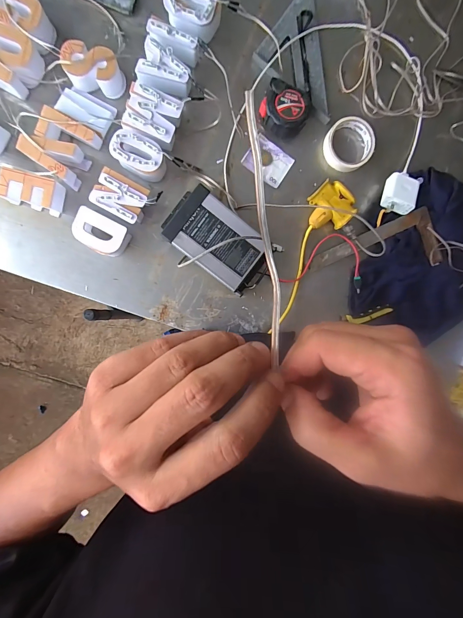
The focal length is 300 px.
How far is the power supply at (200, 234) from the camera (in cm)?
54.1
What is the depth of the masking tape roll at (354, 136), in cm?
56.6
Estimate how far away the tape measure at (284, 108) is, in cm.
54.2
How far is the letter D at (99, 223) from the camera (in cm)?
51.9
